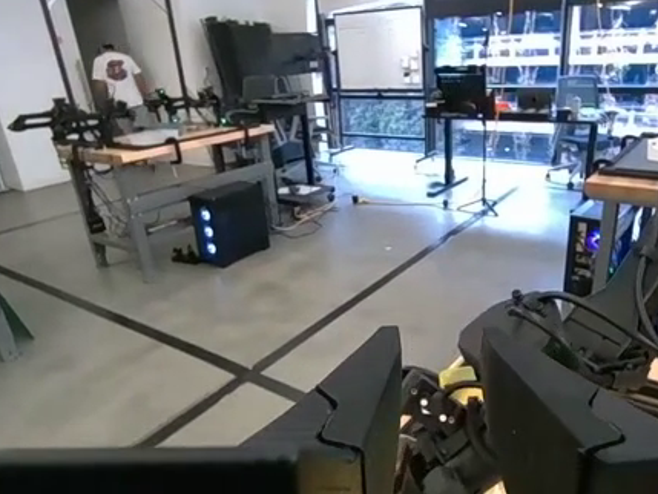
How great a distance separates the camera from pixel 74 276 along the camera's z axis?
3.62 m

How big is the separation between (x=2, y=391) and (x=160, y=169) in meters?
1.78

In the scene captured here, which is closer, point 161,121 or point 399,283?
point 399,283

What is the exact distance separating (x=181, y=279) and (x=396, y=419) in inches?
137.35

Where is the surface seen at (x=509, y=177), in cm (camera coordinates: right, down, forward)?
(177.7, -68.6, 470.9)

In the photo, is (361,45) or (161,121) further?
(361,45)

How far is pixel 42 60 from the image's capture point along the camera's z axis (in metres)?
5.58

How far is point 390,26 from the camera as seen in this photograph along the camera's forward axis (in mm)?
5009

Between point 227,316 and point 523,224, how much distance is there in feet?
7.84

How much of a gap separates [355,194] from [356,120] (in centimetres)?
112.1

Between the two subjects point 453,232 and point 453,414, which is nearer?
point 453,414

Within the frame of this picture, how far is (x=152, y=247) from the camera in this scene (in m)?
3.90

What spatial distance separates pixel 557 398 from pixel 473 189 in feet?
15.97

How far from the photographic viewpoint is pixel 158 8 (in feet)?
15.05

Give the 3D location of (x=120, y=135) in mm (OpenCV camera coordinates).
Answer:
(-1334, -718, 3433)

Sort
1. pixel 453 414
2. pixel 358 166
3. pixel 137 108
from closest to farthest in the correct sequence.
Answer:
pixel 453 414, pixel 137 108, pixel 358 166

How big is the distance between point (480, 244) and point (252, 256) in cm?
166.4

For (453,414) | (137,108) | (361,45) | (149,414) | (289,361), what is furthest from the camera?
(361,45)

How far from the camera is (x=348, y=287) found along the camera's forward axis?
3.09 metres

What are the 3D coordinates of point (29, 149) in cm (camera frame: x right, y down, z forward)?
(-313.6, -102.6, 571.4)

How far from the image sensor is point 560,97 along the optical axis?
4036mm

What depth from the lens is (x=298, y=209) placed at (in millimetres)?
4515

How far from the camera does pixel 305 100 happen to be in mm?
4582
